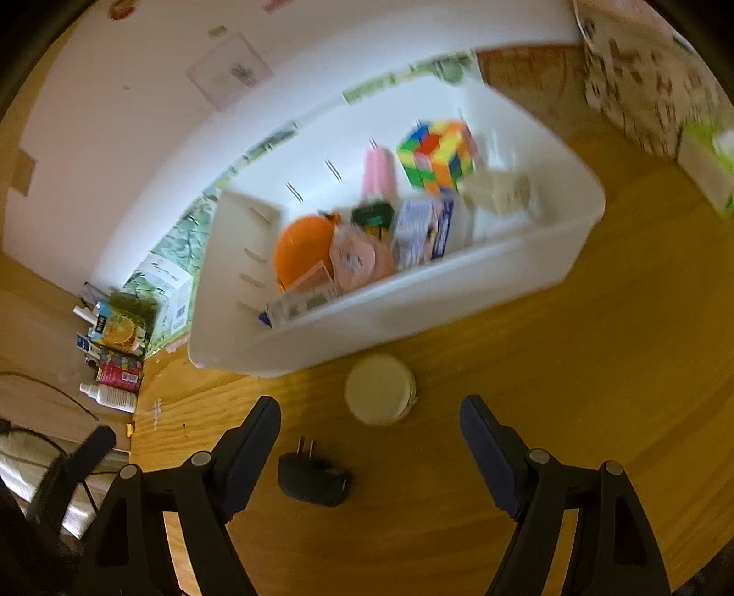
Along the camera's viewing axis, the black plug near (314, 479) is 0.187 metres out.
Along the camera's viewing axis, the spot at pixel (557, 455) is 0.145 metres out.
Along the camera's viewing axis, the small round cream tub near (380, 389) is 0.199 metres out.
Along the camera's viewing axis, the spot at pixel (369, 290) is 0.143 metres out.
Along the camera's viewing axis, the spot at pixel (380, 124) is 0.262 metres out.
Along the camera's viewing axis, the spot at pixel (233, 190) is 0.300 metres out.
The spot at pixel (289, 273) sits 0.248 metres from the camera.
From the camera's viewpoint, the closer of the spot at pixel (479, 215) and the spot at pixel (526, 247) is the spot at pixel (526, 247).
